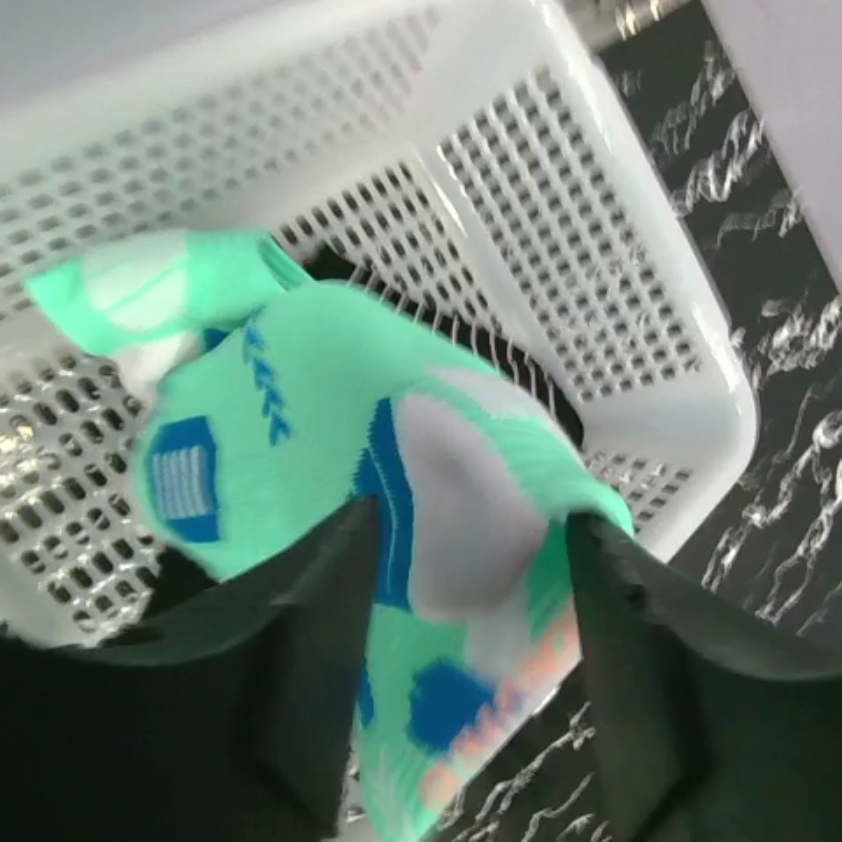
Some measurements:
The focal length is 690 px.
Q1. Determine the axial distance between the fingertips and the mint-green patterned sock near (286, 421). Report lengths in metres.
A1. 0.047

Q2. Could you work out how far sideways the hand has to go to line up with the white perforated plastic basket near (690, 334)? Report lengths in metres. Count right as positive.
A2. 0.105

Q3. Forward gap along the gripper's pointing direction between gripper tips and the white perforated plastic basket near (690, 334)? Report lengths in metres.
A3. 0.176

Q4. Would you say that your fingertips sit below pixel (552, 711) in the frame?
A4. no

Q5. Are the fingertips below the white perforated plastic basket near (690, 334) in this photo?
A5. yes

